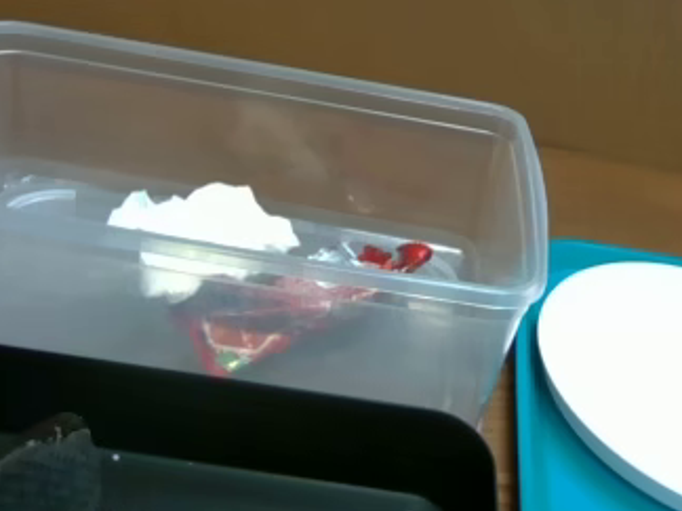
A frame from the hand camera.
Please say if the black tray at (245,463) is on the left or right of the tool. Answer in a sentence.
The side of the gripper that the black tray at (245,463) is on is the left.

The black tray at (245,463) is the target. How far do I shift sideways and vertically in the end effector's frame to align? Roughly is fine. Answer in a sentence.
To center the black tray at (245,463) on the tool axis, the gripper moves 7 centimeters left and 14 centimeters down.

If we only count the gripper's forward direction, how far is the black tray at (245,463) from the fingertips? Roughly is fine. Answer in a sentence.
For the fingertips to be even with the black tray at (245,463), the arm must advance 13 centimeters.

